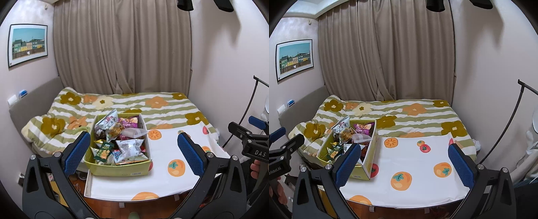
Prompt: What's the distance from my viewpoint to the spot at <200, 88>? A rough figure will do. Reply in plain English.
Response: About 116 centimetres.

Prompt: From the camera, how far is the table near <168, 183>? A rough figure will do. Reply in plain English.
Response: 31 centimetres.

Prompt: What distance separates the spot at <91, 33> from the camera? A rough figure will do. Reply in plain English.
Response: Its depth is about 102 centimetres.

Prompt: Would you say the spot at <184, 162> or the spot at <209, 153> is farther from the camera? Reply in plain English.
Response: The spot at <184, 162> sits farther back.

